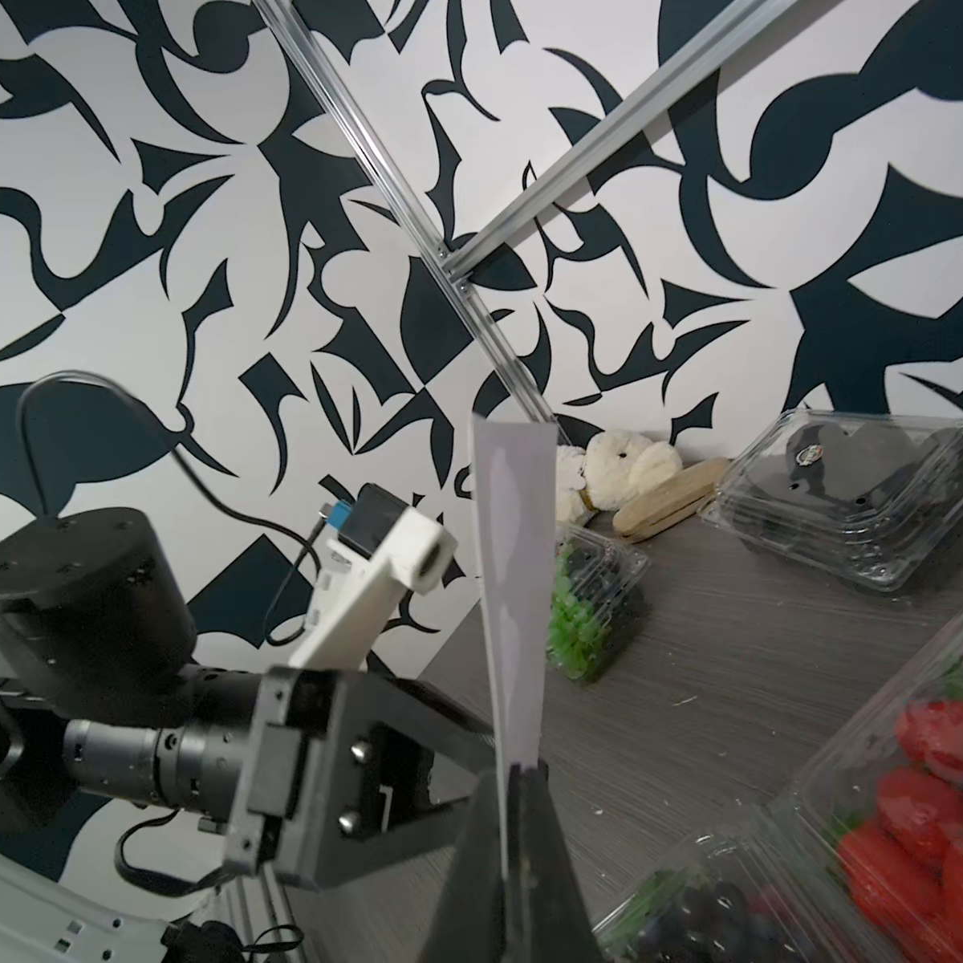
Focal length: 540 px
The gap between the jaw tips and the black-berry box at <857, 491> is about 16.9 inches.
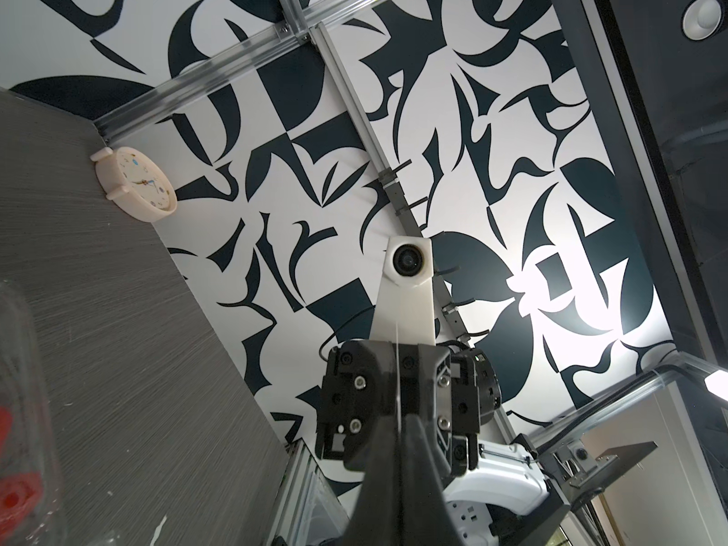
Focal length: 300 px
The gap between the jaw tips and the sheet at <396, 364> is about 3.4 inches.
